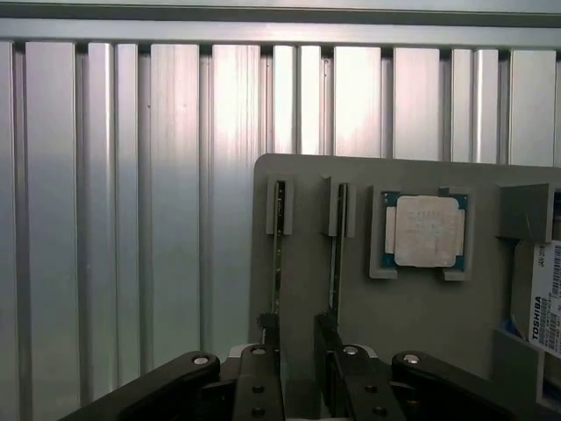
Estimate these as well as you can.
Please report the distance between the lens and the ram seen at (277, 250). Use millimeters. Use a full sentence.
The ram seen at (277, 250) sits 212 mm from the camera.
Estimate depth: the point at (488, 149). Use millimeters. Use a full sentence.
As far as I can tell, the point at (488, 149) is 230 mm from the camera.
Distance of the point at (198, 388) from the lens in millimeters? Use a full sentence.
The camera sees the point at (198, 388) at a depth of 94 mm.
